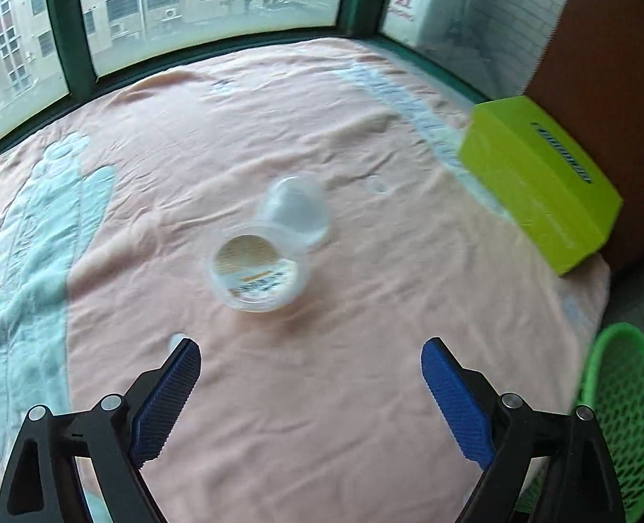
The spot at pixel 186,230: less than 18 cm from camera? Nope
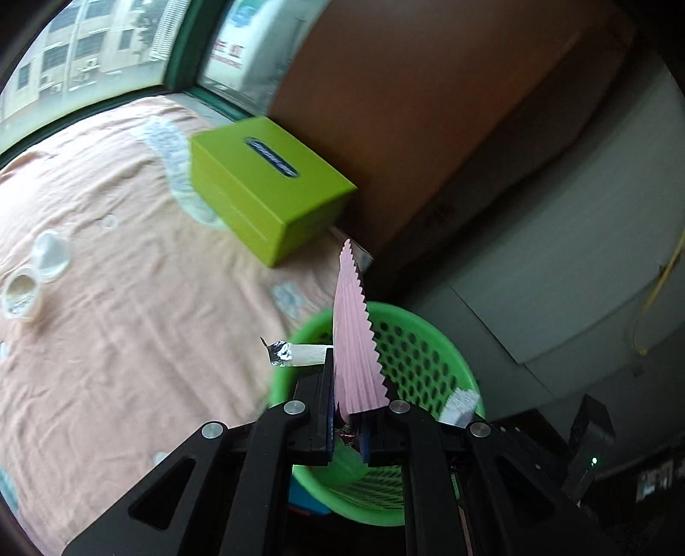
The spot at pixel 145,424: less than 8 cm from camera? Nope
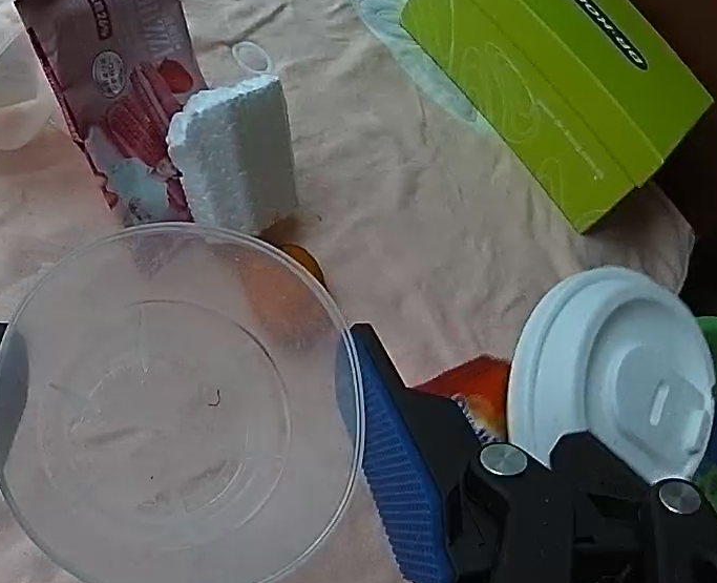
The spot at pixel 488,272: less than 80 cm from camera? Yep
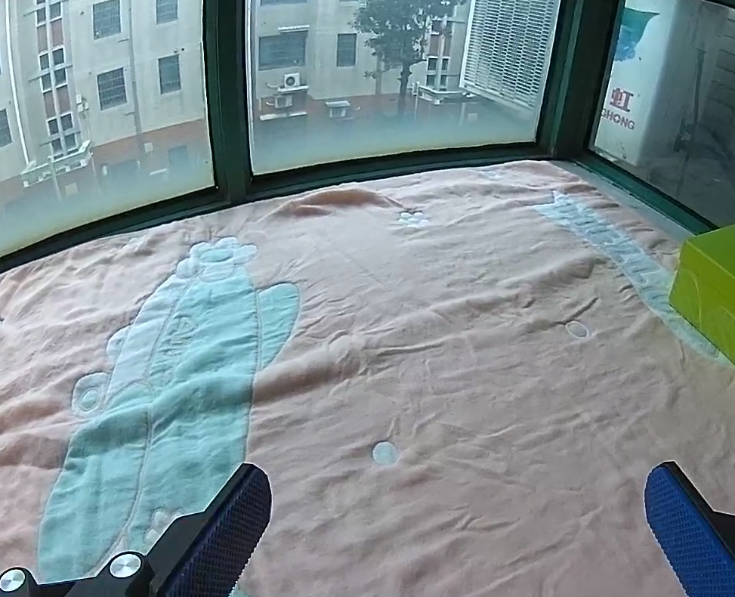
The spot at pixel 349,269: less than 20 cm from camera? Nope
